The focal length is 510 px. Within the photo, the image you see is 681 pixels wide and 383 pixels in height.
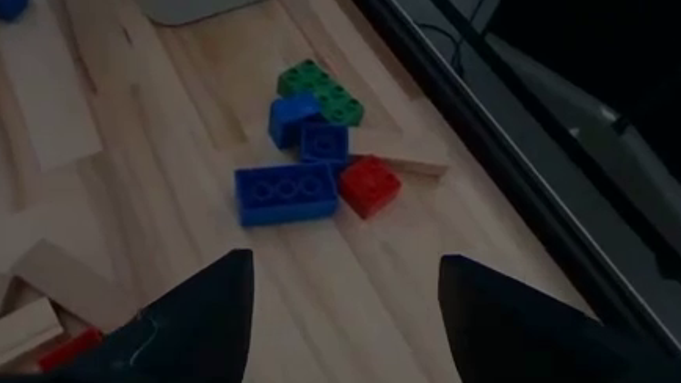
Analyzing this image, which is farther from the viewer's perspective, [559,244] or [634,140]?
[634,140]

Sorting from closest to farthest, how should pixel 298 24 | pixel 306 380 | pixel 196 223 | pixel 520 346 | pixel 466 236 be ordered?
pixel 520 346 → pixel 306 380 → pixel 196 223 → pixel 466 236 → pixel 298 24

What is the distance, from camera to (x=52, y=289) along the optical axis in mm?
273

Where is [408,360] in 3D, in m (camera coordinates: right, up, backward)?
(0.041, -0.102, -0.313)

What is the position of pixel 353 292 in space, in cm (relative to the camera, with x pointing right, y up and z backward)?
(0.8, -6.4, -32.8)

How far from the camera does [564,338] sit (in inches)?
2.79

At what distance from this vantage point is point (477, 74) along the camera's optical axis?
5.669ft

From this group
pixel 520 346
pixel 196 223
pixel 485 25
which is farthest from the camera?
pixel 485 25

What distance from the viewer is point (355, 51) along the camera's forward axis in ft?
1.44

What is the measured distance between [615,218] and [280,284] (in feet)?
4.79

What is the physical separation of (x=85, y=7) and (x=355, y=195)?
0.903ft

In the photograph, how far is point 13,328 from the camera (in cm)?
25.9

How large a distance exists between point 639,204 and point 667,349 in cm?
140.5

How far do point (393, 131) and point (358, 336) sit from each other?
0.542 ft

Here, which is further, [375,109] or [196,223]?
[375,109]

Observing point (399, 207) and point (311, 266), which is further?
point (399, 207)

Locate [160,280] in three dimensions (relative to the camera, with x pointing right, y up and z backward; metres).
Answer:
(-0.110, -0.054, -0.304)

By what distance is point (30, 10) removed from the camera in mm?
388

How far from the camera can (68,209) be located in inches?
12.33

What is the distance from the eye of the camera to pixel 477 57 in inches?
69.89

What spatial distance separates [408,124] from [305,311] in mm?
176

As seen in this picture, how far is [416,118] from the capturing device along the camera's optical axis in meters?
0.41

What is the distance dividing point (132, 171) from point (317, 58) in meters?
0.18
